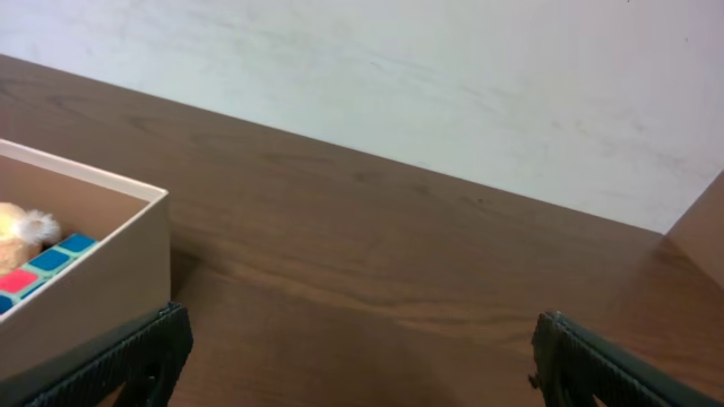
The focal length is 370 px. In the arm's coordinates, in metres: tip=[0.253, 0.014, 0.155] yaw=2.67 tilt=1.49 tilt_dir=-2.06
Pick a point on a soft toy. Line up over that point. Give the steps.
Soft toy: pixel (28, 227)
Going straight down, the gripper lands: below the picture
Gap right in the picture: about -0.196 m
Gap up in the picture: about 0.126 m
Picture right, in the arm's axes = (cos(yaw), sin(yaw)) = (cos(2.67), sin(2.67)) = (-0.891, 0.454)
Picture up, in the arm's axes = (-sin(yaw), cos(yaw)) = (-0.454, -0.891)
Move = gap right * picture right + gap up * picture up = -0.196 * (-0.891, 0.454) + 0.126 * (-0.454, -0.891) = (0.117, -0.201) m
Goal = tip + move = (0.253, 0.014) + (0.117, -0.201) = (0.370, -0.187) m
Length of the move = sqrt(0.117^2 + (-0.201)^2) = 0.233 m
Already lined up (within 0.02 m)? 0.233 >= 0.02, so no
